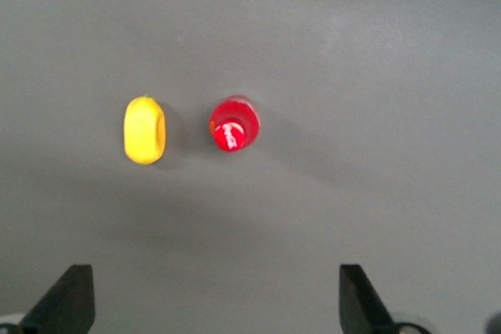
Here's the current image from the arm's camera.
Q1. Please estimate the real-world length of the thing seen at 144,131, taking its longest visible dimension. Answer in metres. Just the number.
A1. 0.080

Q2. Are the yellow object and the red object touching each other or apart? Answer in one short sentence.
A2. They are apart, with a gap between them.

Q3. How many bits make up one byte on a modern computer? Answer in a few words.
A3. Eight bits

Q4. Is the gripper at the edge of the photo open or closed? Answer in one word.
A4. Open

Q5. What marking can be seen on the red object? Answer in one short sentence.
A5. It has a white marking that looks like lettering.

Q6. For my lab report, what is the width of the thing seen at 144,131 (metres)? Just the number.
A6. 0.050

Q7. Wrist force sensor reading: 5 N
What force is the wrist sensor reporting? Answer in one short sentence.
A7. The wrist sensor is reporting a force of 5 N.

